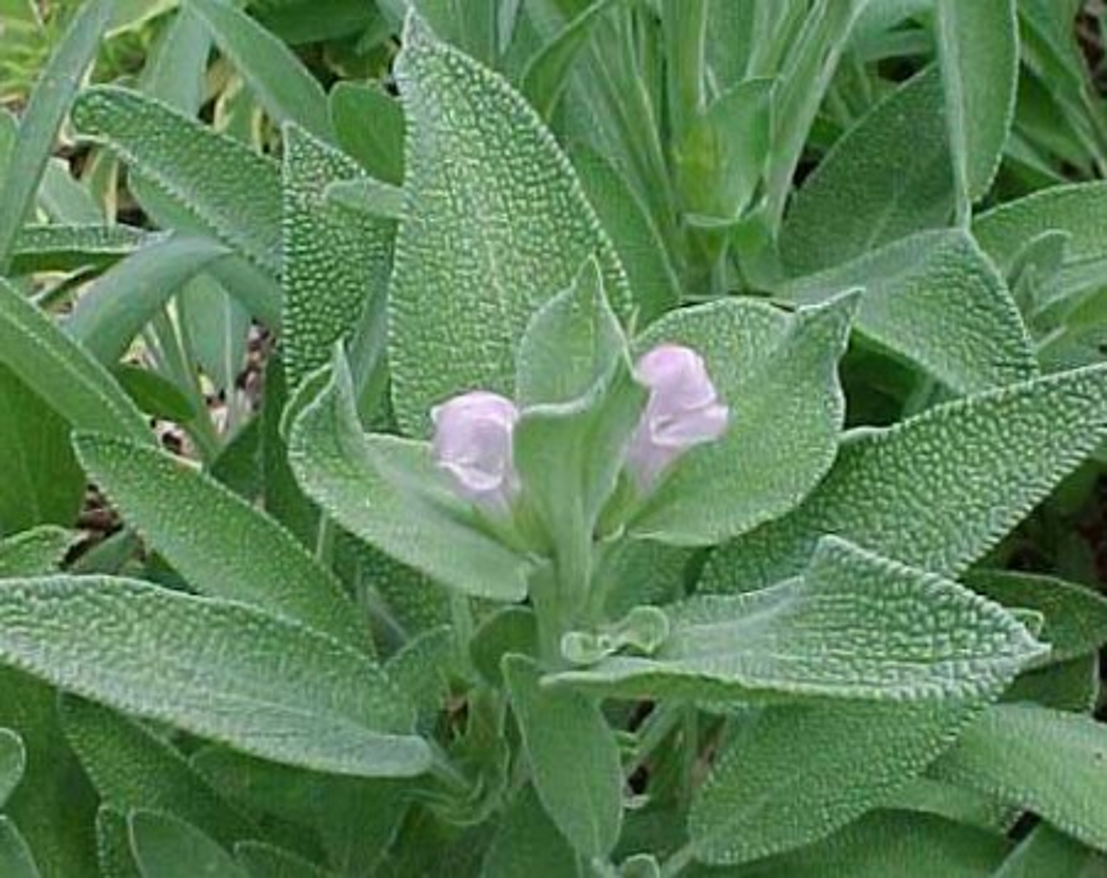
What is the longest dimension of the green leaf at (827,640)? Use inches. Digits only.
2.6
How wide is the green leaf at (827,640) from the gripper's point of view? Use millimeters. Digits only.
21
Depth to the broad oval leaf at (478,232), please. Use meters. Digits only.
0.592
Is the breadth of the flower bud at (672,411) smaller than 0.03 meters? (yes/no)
Yes
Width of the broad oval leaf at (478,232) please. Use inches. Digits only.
1.2
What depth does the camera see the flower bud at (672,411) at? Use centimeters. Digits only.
54.1
